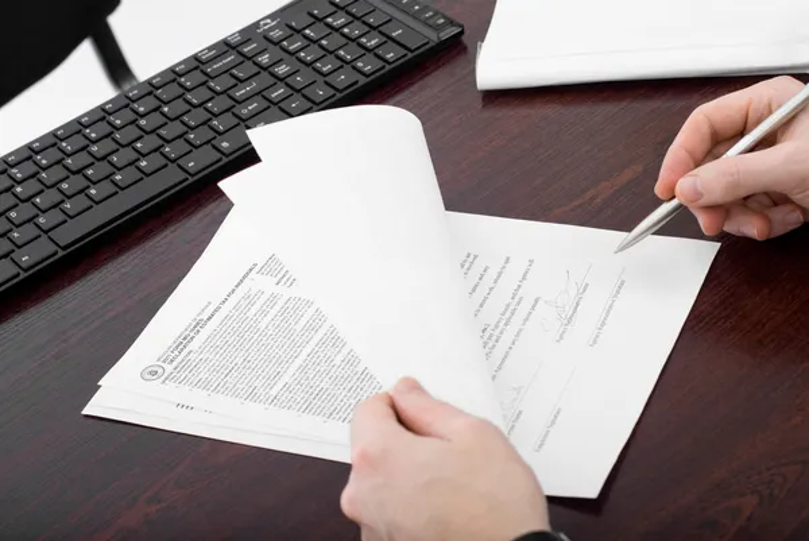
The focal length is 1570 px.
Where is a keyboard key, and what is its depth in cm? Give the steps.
Location: (117, 207)
Edges: (54, 240), (213, 151)
Size in the image = sqrt((213 - 54)^2 + (240 - 151)^2) = 182 px
Physical size: about 10.7 cm
Distance = focal length * physical size / size in the image = 1570 * 10.7 / 182 = 92.3 cm
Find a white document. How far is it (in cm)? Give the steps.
Location: (506, 281)
Edges: (128, 351), (684, 319)
Size in the image = sqrt((684 - 128)^2 + (351 - 319)^2) = 557 px
Physical size: about 29.1 cm
Distance = focal length * physical size / size in the image = 1570 * 29.1 / 557 = 82.0 cm
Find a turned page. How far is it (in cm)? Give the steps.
Location: (370, 244)
Edges: (294, 120), (499, 425)
Size in the image = sqrt((499 - 294)^2 + (425 - 120)^2) = 367 px
Physical size: about 19.9 cm
Distance = focal length * physical size / size in the image = 1570 * 19.9 / 367 = 85.1 cm
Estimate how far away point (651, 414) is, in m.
0.765
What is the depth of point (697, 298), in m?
0.816
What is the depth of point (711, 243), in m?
0.849
